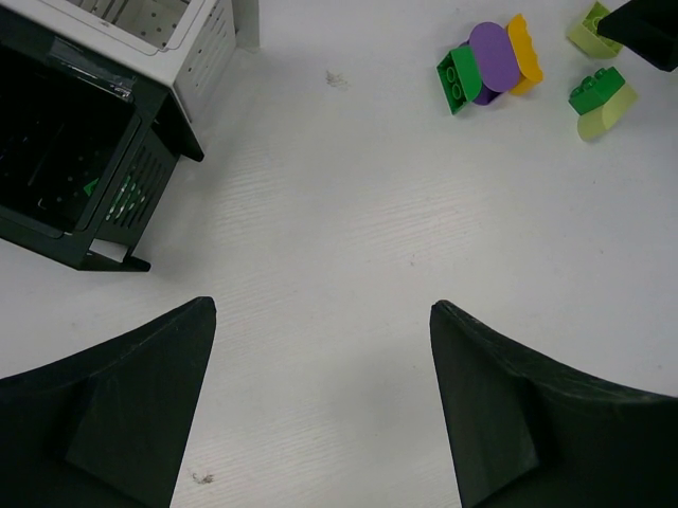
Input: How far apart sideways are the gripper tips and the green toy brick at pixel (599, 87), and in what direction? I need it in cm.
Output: Right: 24.4 centimeters
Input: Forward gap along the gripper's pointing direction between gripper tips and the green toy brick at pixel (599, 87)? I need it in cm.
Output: 27.6 centimeters
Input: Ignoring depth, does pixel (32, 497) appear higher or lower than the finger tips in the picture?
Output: Lower
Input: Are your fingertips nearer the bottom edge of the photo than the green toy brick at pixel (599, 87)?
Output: Yes
